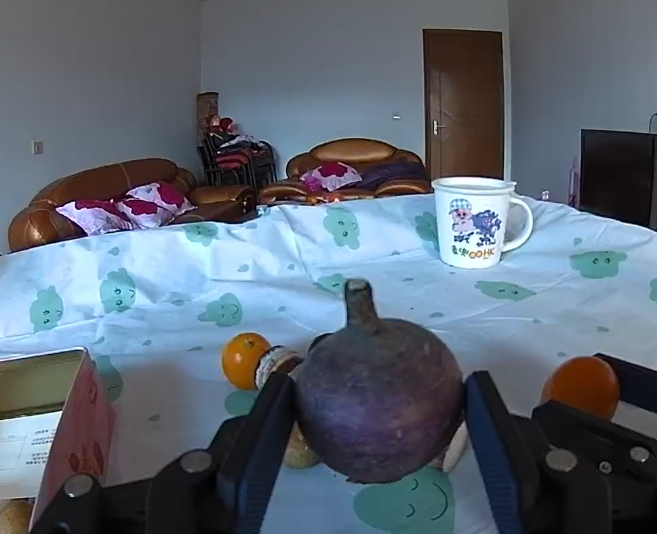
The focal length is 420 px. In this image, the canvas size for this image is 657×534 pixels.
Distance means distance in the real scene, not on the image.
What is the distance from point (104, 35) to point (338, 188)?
2.587m

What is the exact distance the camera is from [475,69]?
155.03 inches

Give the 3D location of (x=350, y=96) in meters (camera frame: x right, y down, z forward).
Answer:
(0.201, -1.854, 4.260)

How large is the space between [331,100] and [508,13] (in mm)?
2242

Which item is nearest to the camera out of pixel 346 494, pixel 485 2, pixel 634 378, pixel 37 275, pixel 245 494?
pixel 245 494

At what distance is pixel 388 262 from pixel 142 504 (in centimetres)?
44.4

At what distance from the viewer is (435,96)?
4.104 m

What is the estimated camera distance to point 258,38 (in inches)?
166.95

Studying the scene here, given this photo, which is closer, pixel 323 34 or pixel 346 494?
pixel 346 494

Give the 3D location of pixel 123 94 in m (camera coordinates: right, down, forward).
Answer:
(-1.895, -1.545, 3.210)

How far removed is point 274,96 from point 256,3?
4.014 ft

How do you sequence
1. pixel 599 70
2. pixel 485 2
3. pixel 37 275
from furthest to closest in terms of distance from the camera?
1. pixel 485 2
2. pixel 599 70
3. pixel 37 275

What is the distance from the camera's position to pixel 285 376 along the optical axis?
113mm

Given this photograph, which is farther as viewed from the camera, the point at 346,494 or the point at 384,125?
the point at 384,125

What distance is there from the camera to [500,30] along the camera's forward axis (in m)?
3.745

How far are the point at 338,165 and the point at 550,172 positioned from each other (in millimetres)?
1911

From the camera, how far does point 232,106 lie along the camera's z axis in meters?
4.525

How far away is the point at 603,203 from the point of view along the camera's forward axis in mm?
1667

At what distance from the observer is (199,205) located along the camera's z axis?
343.6 cm

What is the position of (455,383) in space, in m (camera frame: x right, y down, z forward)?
(0.034, 0.032, 0.107)

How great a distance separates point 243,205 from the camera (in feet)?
11.817

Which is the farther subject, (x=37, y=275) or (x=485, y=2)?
(x=485, y=2)

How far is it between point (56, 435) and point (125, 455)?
6.4 cm
